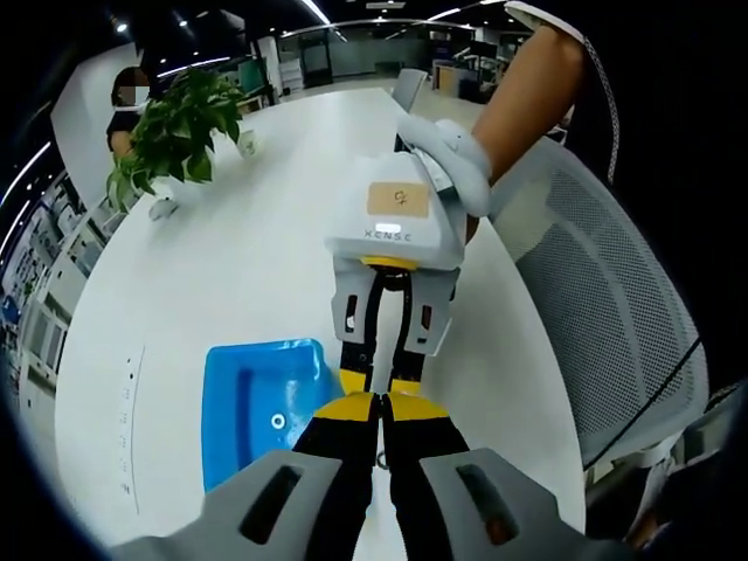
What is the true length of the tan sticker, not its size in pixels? Around 2.5 cm, longest side.
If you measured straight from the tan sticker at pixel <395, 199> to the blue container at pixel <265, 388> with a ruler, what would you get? Best guess: 22.6 cm.
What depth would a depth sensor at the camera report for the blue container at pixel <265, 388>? Looks like 22.0 cm.
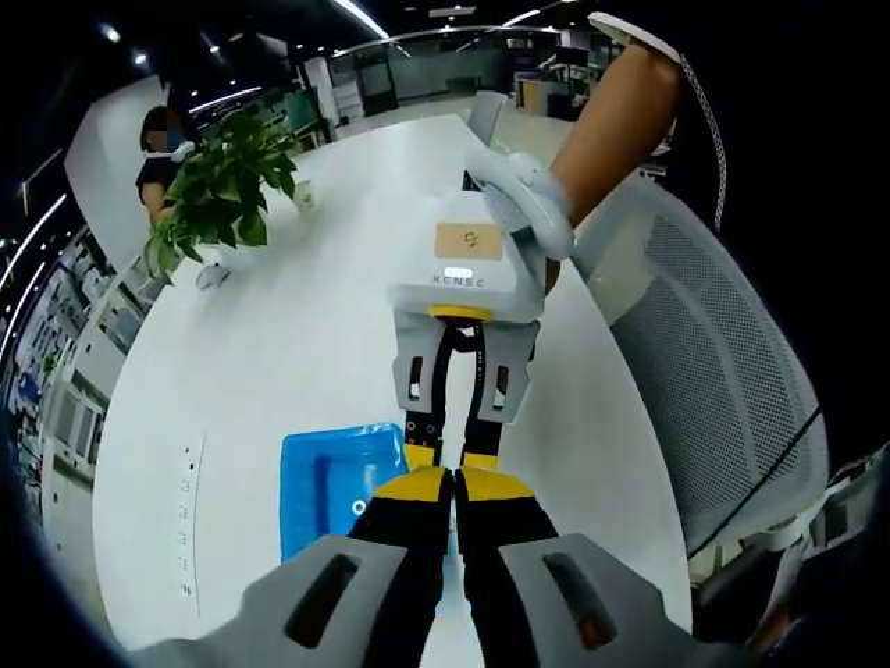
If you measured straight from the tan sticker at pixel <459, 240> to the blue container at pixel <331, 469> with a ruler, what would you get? Best guess: 26.4 cm.
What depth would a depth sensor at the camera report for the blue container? Looks like 26.2 cm.
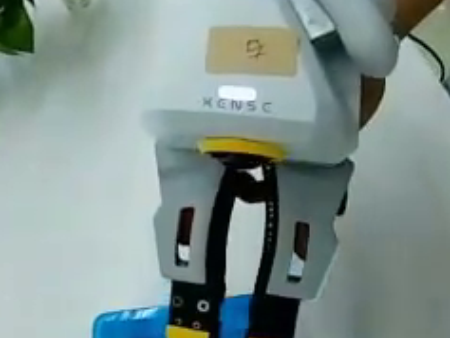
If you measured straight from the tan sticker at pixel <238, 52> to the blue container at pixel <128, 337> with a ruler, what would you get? Best guess: 23.7 cm.
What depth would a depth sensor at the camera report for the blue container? Looks like 27.4 cm.
